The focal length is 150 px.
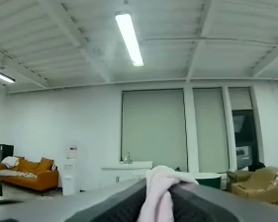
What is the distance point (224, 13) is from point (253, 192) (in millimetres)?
2466

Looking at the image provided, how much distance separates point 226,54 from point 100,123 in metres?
3.121

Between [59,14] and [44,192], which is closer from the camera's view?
[59,14]

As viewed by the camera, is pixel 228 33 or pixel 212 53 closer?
pixel 228 33

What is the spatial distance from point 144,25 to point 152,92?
1.826m

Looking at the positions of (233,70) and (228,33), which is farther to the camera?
(233,70)

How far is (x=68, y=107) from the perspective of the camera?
146.66 inches

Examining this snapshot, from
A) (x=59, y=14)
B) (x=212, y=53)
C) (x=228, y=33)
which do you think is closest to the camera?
(x=59, y=14)

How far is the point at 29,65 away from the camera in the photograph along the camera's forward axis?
116.03 inches

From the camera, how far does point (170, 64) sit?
118.53 inches

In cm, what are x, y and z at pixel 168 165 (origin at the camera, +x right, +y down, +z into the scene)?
(64.5, 122.4, 318.2)

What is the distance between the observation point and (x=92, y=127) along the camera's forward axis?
138.66 inches

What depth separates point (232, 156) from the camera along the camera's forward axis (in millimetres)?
2870

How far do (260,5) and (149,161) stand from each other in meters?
3.435

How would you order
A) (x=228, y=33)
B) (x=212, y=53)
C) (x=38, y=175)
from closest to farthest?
1. (x=228, y=33)
2. (x=212, y=53)
3. (x=38, y=175)

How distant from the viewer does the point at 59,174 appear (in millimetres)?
3382

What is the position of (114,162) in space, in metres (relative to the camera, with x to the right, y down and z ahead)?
(-0.568, 1.152, 3.273)

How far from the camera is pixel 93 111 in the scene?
11.854 feet

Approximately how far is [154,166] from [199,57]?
250.8cm

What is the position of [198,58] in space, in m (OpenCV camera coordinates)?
(1.057, -0.953, 2.461)

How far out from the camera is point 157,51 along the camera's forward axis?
2.588 m

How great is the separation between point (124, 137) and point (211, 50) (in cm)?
261.3

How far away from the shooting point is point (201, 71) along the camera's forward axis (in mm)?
3164
